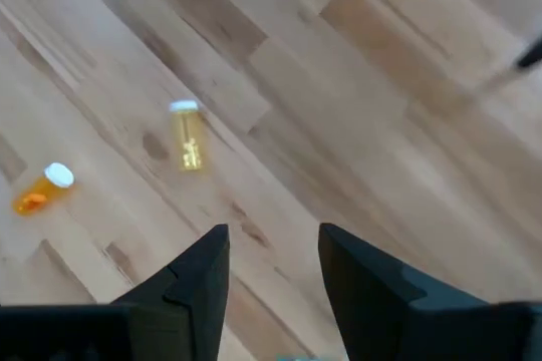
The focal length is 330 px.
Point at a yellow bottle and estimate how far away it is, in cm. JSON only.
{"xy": [55, 181], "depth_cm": 31.6}
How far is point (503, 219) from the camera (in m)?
0.267
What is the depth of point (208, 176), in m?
0.312
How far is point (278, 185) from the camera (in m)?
0.301
